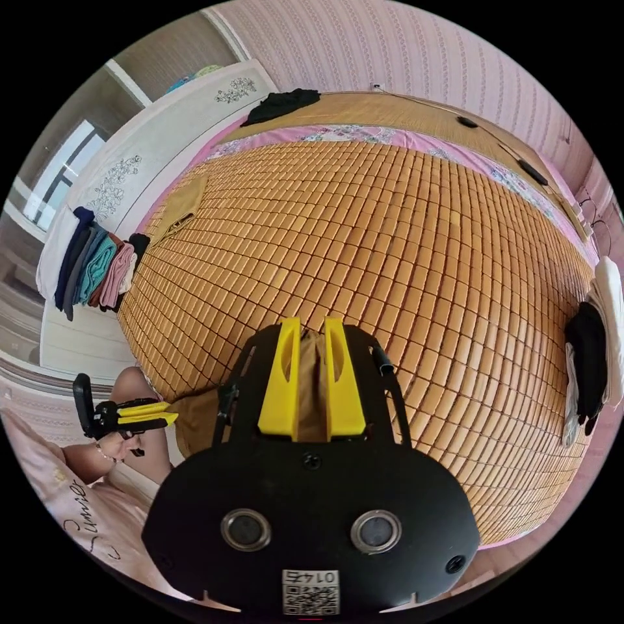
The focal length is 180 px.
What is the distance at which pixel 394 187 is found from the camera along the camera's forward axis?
284 millimetres

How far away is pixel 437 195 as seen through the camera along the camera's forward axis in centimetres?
25.7

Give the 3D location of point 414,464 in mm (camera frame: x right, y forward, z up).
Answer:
(31, 40, -45)

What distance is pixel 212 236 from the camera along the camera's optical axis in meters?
0.360

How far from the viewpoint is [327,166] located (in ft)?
1.120

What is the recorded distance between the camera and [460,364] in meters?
0.189

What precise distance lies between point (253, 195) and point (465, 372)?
0.530 meters

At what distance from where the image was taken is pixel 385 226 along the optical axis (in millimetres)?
266

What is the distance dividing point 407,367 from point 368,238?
20.1 cm

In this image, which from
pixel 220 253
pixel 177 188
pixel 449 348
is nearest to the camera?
pixel 449 348

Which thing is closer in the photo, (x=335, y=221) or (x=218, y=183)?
(x=335, y=221)

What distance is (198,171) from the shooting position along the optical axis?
54.7 centimetres

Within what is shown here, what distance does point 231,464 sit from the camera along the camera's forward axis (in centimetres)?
4.1

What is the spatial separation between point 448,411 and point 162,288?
615mm

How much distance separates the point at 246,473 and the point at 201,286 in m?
0.363

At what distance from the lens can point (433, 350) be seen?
0.669ft

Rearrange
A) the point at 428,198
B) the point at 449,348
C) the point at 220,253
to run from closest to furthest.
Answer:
the point at 449,348 → the point at 428,198 → the point at 220,253

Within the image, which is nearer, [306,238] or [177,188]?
[306,238]

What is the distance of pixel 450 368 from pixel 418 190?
12.88 inches

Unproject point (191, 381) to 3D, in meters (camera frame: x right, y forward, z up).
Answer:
(-0.219, 0.270, -0.113)

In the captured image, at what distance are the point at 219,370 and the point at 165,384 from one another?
0.163 m

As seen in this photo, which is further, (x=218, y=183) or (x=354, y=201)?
(x=218, y=183)

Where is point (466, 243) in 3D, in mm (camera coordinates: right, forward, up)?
(253, 224, 125)
